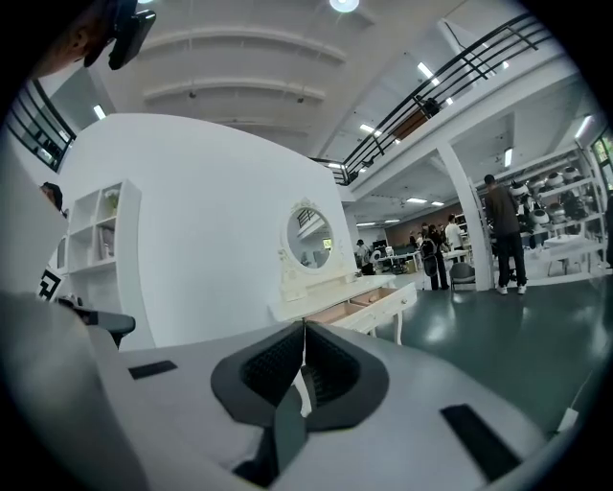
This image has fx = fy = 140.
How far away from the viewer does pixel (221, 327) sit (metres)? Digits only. 0.94
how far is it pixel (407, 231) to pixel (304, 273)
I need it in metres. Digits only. 6.85
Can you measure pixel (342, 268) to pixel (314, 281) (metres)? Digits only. 0.35
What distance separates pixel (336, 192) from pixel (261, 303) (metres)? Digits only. 1.41
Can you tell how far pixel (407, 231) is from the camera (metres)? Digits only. 6.04
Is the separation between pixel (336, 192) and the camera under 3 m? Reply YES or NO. YES
